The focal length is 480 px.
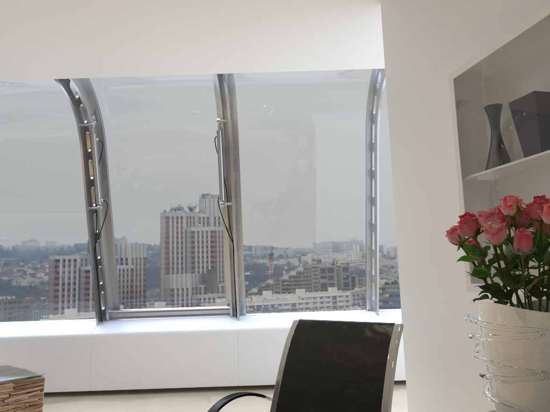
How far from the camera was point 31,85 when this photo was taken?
4841 mm

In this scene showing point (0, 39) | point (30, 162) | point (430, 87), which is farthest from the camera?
point (30, 162)

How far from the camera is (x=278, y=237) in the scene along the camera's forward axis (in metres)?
5.41

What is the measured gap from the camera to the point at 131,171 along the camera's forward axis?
17.3 ft

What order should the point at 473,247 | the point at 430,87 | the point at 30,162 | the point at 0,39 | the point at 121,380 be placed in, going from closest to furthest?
the point at 473,247 < the point at 430,87 < the point at 0,39 < the point at 121,380 < the point at 30,162

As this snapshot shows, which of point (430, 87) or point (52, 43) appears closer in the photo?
point (430, 87)

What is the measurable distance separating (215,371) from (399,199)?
3076 millimetres

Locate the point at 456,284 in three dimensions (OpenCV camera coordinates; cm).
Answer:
(87, 37, 227)

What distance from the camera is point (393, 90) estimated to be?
2889 millimetres

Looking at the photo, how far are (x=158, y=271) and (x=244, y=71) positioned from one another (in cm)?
261

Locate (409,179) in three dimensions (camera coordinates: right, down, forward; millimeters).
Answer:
(765, -148, 2708)

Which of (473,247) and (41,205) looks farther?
(41,205)

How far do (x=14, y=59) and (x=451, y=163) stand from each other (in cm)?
330

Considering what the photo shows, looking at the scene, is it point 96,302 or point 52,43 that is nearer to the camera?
point 52,43

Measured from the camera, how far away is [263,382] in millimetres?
4939

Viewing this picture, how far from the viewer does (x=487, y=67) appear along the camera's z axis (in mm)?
1801

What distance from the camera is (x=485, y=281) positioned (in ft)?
4.27

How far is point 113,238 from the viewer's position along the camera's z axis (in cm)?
536

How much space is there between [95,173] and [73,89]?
87cm

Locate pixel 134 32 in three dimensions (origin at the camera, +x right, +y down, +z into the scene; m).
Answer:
(-0.98, -1.21, 3.31)

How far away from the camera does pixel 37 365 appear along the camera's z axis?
4963 millimetres

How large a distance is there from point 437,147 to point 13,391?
12.2 feet

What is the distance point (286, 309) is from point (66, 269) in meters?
2.56
